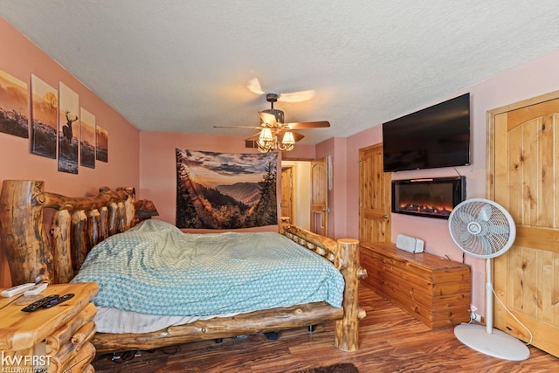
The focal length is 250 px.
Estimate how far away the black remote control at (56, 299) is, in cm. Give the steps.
Opposite edges: (42, 306), (74, 293)
Actual size across the view ≈ 15.9 cm
Size in the image = sqrt((74 - 42)^2 + (306 - 293)^2) = 35 px
Distance = focal length * actual size / size in the image = 250 * 15.9 / 35 = 113.6 cm
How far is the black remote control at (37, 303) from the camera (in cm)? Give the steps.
Opposite edges: (23, 311), (59, 295)
Actual size across the view ≈ 17.6 cm
Size in the image = sqrt((59 - 23)^2 + (311 - 295)^2) = 39 px
Distance = focal length * actual size / size in the image = 250 * 17.6 / 39 = 112.8 cm
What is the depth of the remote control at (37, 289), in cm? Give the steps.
Opposite edges: (23, 295), (48, 283)
Actual size across the view ≈ 13.8 cm
Size in the image = sqrt((48 - 23)^2 + (295 - 283)^2) = 28 px
Distance = focal length * actual size / size in the image = 250 * 13.8 / 28 = 123.2 cm
